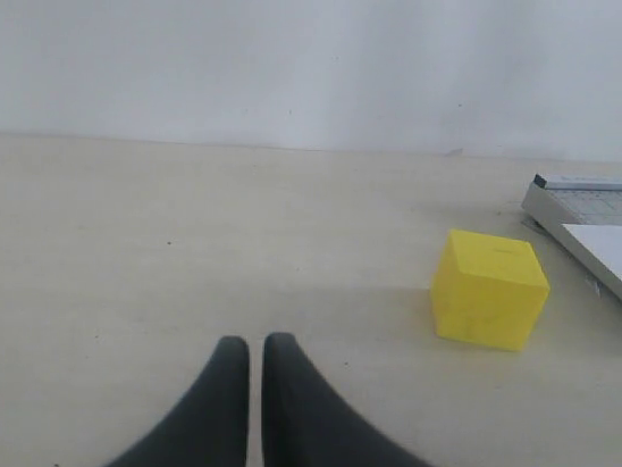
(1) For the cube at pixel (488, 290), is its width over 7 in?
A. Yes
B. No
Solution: B. No
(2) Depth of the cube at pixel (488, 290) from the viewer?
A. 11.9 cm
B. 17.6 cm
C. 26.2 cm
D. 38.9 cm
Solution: D. 38.9 cm
